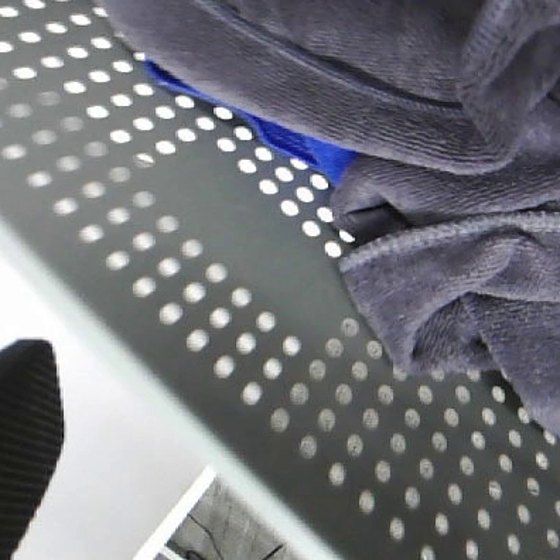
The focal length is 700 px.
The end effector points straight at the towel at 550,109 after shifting 6.4 centimetres to the right and 2.6 centimetres up.
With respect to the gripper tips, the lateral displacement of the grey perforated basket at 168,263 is 4.6 centimetres to the left.
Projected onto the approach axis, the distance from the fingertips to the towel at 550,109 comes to 9.6 centimetres.
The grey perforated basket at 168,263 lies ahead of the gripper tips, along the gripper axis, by 7.9 centimetres.
